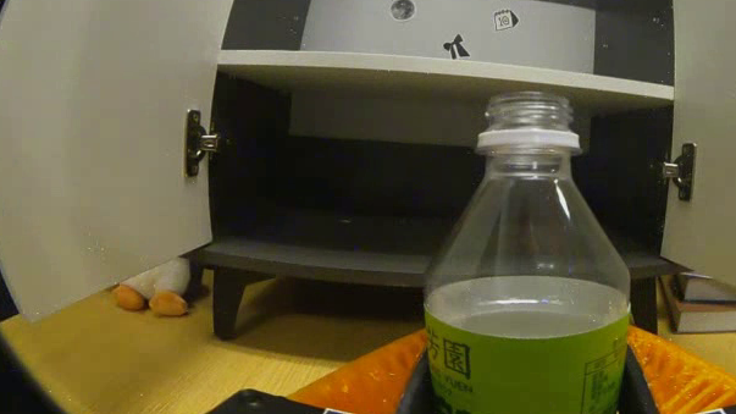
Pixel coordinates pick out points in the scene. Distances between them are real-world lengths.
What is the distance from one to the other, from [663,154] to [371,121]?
0.399 metres

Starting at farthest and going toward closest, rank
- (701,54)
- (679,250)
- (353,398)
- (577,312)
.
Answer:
(679,250), (701,54), (353,398), (577,312)

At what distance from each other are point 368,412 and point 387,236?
366mm

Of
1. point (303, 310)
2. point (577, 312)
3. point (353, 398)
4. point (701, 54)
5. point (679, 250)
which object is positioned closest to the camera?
point (577, 312)

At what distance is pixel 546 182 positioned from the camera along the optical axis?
0.097 meters

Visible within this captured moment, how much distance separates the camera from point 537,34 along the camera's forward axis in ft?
1.656

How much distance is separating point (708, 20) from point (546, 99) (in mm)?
302

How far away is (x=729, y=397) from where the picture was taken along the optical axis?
6.1cm

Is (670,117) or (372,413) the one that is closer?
(372,413)

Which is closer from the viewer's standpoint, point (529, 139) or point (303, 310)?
point (529, 139)

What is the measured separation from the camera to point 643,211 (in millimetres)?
345

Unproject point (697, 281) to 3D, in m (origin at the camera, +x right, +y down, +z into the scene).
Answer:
(0.364, 0.119, 0.327)

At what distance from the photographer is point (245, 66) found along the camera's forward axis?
331mm

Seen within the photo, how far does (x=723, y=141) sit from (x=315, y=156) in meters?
0.527

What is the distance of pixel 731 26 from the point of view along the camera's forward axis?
177 millimetres

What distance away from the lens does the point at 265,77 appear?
39.2 cm

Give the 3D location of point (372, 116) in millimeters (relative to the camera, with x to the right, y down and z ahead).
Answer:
(3, -148, 563)

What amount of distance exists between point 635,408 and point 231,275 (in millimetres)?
357

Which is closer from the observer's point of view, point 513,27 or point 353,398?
point 353,398

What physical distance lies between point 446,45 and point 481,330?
1.795 ft

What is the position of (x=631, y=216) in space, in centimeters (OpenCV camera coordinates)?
(29.6, 2.1, 37.2)

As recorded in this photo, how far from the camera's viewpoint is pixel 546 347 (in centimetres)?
8.3

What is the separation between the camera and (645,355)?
9.8 centimetres
